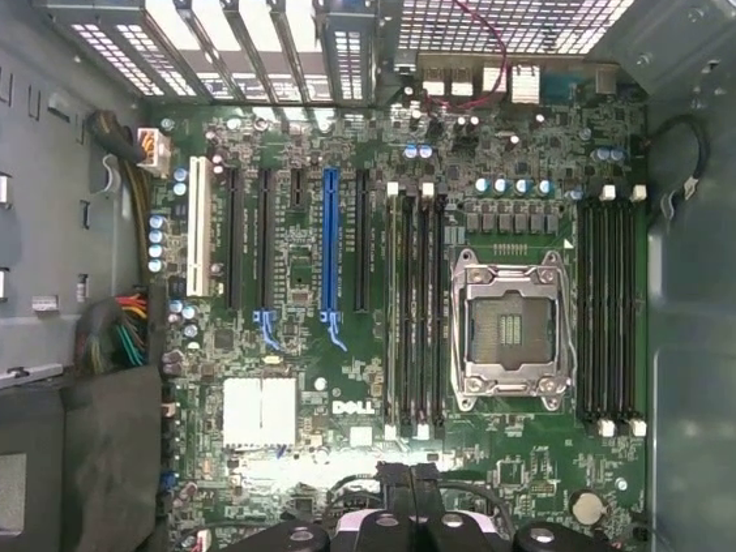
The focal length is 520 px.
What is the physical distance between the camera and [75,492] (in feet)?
0.73

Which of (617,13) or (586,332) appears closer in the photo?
(617,13)

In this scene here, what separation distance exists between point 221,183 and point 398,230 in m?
0.12

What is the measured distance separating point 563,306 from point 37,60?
1.030 feet

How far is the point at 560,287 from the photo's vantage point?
33.1 centimetres

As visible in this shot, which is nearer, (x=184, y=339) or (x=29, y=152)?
(x=29, y=152)

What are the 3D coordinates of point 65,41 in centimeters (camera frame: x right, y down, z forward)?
(-14.8, -11.5, 25.7)

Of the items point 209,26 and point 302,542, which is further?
point 209,26

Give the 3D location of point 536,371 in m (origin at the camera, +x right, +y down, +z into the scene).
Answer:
(0.109, 0.061, 0.326)

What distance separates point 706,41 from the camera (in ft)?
0.77

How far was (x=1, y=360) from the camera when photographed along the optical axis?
0.21 meters

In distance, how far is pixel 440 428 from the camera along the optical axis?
1.074 ft

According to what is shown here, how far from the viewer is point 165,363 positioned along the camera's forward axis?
322mm

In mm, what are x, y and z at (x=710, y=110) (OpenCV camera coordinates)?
(189, -91, 276)

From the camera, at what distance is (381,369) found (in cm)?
33.1

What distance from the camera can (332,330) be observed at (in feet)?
1.05

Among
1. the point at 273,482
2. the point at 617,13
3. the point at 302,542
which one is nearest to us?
the point at 302,542

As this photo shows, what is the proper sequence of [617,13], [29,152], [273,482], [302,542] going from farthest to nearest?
[273,482] → [617,13] → [29,152] → [302,542]

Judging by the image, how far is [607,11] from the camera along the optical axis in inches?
10.10

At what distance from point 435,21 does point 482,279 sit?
153mm

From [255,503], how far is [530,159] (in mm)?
287

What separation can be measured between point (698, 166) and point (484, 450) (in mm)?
213

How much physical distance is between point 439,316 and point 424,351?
0.081 ft
